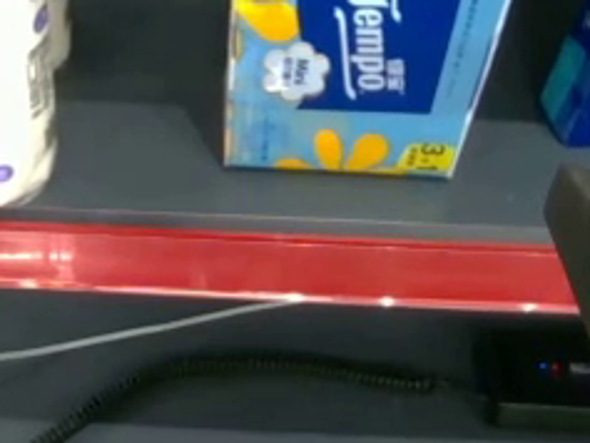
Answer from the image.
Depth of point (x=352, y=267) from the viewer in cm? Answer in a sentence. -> In this image, the depth of point (x=352, y=267) is roughly 46.2 cm.
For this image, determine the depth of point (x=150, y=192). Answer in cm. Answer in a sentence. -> The depth of point (x=150, y=192) is 46.6 cm.
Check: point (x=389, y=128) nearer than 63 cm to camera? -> yes
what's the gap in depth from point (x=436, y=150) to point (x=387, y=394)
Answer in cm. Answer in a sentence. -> The additional distance from the camera to point (x=387, y=394), beyond point (x=436, y=150), is 37.8 cm.
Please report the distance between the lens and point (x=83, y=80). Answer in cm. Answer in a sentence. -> Looking through the camera, point (x=83, y=80) is about 52.6 cm away.
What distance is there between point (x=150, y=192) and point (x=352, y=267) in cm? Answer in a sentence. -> In the real scene, point (x=150, y=192) and point (x=352, y=267) are separated by 12.1 cm, point to point.
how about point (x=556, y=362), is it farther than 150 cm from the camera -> no
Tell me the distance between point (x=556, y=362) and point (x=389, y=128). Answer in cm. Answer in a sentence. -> Point (x=389, y=128) lies at a distance from point (x=556, y=362) of about 48.6 cm.
